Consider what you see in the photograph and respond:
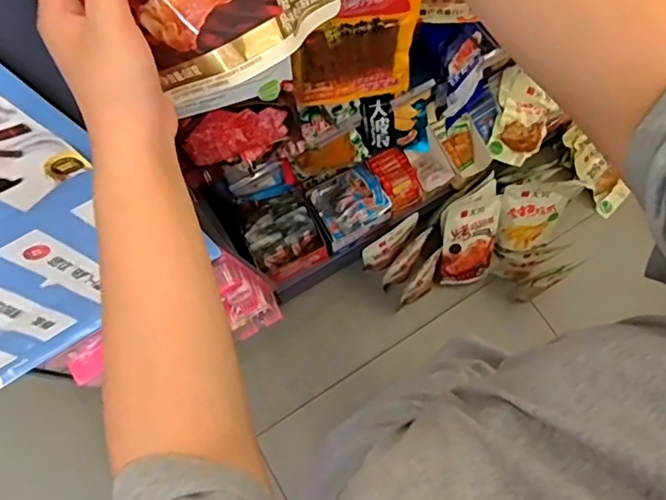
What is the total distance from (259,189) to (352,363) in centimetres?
55.9

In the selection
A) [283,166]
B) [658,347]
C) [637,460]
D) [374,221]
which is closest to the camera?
[637,460]

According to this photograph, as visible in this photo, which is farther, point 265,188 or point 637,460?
point 265,188

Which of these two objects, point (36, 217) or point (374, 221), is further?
point (374, 221)

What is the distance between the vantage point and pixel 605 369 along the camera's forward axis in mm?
271

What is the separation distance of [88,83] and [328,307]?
108.0cm

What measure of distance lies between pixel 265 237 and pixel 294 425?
0.467 m

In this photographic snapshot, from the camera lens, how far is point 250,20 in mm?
337

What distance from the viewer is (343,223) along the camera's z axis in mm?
1227

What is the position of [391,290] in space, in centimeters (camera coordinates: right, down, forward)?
(15.5, 10.2, 137.9)

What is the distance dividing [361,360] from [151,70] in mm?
1133

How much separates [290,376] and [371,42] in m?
0.862

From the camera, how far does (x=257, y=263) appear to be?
3.924 ft

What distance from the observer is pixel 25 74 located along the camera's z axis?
39.4 cm

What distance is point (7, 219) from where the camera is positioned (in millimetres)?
543

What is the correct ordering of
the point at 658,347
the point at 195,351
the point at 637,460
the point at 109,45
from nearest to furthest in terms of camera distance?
the point at 637,460, the point at 658,347, the point at 109,45, the point at 195,351

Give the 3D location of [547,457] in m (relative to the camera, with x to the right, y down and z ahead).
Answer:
(0.109, 0.104, 0.272)

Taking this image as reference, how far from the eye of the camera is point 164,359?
32.3 centimetres

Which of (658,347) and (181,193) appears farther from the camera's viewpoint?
(181,193)

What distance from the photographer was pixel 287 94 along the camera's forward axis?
69.9cm

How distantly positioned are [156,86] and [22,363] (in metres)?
0.583

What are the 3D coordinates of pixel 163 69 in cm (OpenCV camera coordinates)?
(-11.1, -12.1, 35.6)

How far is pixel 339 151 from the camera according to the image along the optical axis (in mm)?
960
